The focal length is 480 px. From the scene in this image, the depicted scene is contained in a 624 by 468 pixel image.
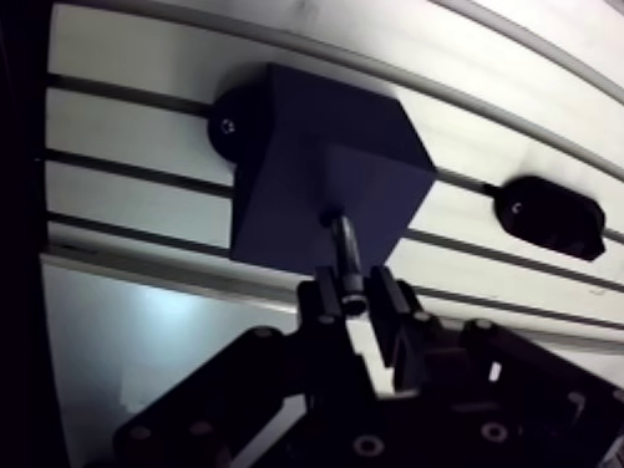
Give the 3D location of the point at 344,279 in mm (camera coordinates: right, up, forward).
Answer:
(12, -17, 175)

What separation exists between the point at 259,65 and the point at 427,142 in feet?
0.350

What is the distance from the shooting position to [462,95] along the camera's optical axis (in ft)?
0.848

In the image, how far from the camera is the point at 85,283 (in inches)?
12.08

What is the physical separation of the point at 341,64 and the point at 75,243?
211 mm

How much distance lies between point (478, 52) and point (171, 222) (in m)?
0.211

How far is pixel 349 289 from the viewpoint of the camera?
171 millimetres

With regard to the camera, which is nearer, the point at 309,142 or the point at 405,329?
the point at 405,329

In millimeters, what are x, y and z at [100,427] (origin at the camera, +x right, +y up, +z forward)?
(-232, -217, 462)

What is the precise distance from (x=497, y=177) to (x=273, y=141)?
0.568 ft

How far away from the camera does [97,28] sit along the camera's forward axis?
206 millimetres

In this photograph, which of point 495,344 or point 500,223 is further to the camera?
point 500,223

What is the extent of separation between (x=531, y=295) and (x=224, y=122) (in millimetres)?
294

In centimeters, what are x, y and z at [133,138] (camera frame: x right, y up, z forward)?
(-10.0, 5.4, 25.3)

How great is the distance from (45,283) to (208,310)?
0.122 metres

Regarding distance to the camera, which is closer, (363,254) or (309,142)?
(309,142)

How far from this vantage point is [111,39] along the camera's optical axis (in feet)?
0.695

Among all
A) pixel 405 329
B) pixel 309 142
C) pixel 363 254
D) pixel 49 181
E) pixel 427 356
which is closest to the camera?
pixel 427 356

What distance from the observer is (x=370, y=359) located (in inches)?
15.83

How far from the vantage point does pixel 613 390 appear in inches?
4.01

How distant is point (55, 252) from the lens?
296 mm

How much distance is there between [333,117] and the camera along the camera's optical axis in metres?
0.206

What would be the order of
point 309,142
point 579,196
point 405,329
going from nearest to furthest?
1. point 405,329
2. point 309,142
3. point 579,196
